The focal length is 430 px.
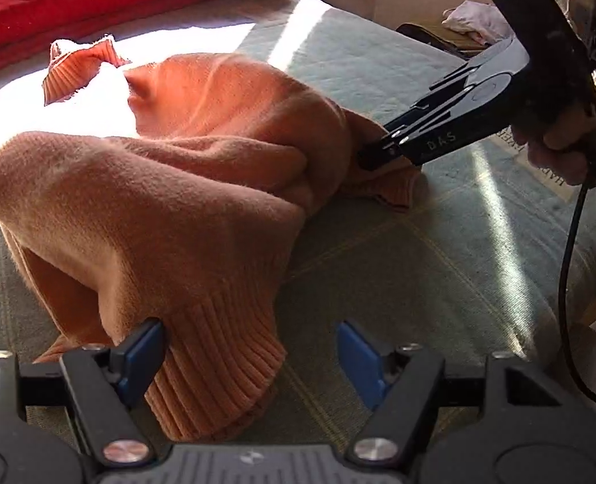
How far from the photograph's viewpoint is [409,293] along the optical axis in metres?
0.297

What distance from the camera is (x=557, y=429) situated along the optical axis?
6.2 centimetres

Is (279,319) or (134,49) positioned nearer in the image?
(279,319)

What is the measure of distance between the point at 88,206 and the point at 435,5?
1810 mm

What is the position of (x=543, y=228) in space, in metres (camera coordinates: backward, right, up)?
(-0.368, 0.241, 0.011)

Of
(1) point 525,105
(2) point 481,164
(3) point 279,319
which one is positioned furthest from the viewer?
(2) point 481,164

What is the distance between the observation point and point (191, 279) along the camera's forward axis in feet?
0.557

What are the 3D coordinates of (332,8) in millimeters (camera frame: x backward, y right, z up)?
(-842, 88, 513)

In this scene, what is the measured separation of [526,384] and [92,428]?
3.55 inches

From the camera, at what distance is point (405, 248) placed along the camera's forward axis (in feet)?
1.075

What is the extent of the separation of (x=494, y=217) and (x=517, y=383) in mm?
316

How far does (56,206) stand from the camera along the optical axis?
161 millimetres

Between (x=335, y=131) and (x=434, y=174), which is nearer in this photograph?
(x=335, y=131)

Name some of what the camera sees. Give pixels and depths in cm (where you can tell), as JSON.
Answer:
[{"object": "orange knit sweater", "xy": [165, 184]}, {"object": "grey-green bed", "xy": [398, 275], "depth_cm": 30.7}]

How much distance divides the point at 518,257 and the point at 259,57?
17.82 inches

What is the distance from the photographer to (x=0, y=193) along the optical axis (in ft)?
0.538

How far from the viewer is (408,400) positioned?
0.259 feet

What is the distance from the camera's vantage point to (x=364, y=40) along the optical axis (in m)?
0.686
